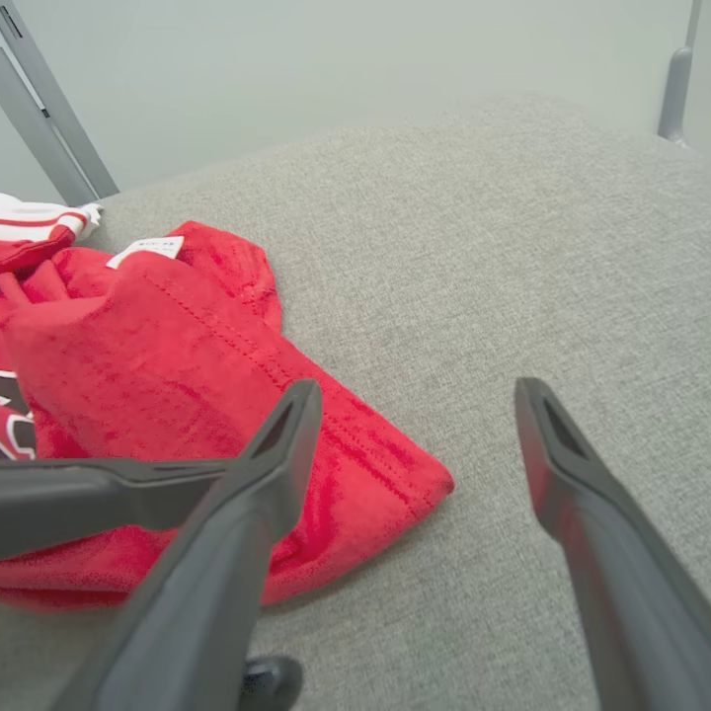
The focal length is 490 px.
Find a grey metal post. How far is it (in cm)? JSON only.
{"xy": [23, 98], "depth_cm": 60.0}
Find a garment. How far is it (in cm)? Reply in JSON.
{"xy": [181, 376], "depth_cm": 15.0}
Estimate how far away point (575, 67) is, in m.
0.792
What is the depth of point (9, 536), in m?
0.099
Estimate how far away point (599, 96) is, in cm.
83.7
